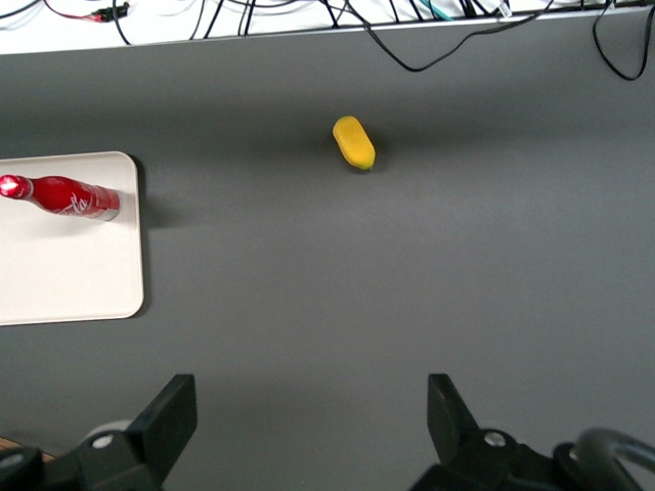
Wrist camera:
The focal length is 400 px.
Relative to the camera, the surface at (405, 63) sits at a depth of 0.632 m.
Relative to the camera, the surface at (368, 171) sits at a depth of 0.630 m.
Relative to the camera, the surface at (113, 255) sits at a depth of 0.633 m.
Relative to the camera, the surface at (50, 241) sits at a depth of 0.636 m.
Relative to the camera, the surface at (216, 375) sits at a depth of 0.628 m.
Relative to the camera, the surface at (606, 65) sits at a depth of 0.627 m.
